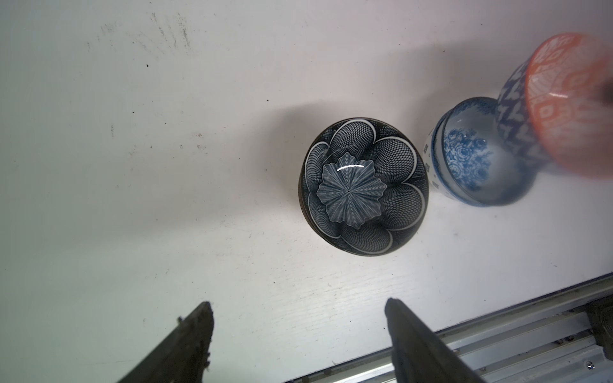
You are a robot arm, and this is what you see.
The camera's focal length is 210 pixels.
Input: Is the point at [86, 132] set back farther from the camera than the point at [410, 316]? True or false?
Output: true
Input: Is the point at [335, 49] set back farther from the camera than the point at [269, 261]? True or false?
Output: true
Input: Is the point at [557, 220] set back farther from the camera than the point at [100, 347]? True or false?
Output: true
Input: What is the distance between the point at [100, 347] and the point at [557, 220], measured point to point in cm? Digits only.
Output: 62.3
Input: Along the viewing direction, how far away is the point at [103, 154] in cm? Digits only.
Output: 27.1
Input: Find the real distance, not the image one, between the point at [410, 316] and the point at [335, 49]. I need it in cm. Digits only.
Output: 33.5
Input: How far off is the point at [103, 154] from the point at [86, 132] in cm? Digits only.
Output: 3.5
